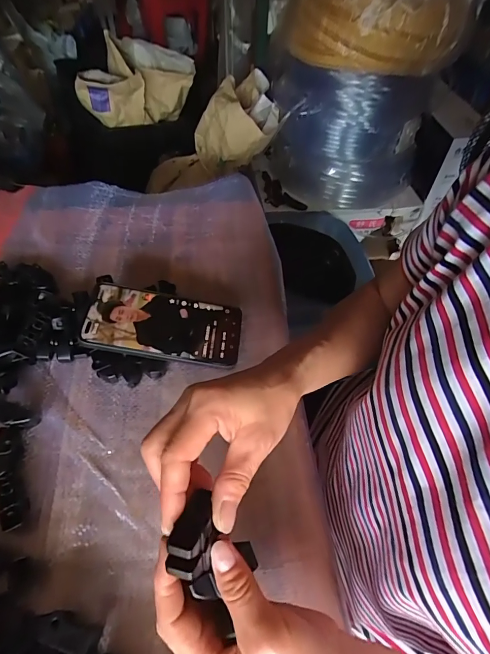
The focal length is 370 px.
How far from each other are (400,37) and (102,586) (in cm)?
90.7

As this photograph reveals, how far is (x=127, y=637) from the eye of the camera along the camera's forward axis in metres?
0.273

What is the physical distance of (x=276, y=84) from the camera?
0.914 metres

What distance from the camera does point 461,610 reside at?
0.609 ft

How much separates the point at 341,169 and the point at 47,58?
42.88 inches

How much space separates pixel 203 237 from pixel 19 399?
0.972ft

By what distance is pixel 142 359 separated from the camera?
0.387 metres

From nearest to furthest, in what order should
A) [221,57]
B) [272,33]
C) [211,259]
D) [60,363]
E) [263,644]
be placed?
[263,644] < [60,363] < [211,259] < [272,33] < [221,57]

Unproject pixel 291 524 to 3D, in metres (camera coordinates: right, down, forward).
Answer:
(0.039, 0.164, 0.311)

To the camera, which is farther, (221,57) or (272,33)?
(221,57)

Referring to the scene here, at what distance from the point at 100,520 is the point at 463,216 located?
14.03 inches

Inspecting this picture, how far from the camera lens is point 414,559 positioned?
8.29 inches

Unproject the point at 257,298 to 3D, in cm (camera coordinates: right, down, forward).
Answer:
(1.6, -3.6, 46.4)

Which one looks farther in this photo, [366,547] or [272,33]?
[272,33]

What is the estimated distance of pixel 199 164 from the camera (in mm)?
987

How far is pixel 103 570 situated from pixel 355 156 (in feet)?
3.035

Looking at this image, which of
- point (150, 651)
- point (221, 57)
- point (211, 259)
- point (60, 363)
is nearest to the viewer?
point (150, 651)

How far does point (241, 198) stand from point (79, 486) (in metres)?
0.435

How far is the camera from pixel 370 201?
0.957m

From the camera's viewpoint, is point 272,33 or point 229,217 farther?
point 272,33

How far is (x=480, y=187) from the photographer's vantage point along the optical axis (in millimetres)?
222

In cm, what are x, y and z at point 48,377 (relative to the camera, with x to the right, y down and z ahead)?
(-20.7, 5.3, 39.3)

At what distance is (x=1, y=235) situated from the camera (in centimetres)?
50.9
